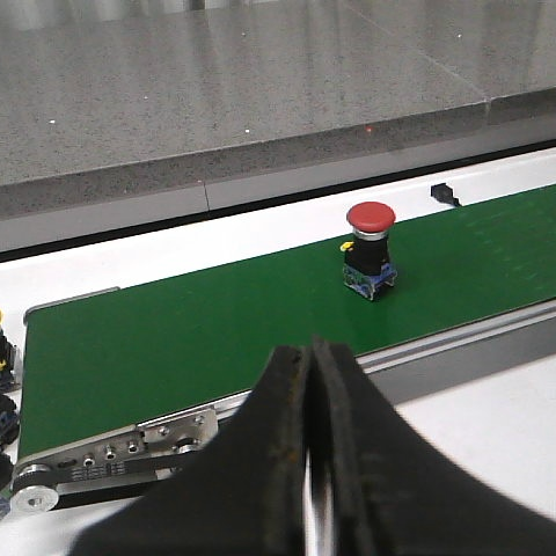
Not the length, the width: how wide is the red button located at (371, 217) in cm?
Answer: 3.7 cm.
Distance, the red button located at (371, 217) to the green conveyor belt located at (122, 358) in cm?
Answer: 21.8 cm.
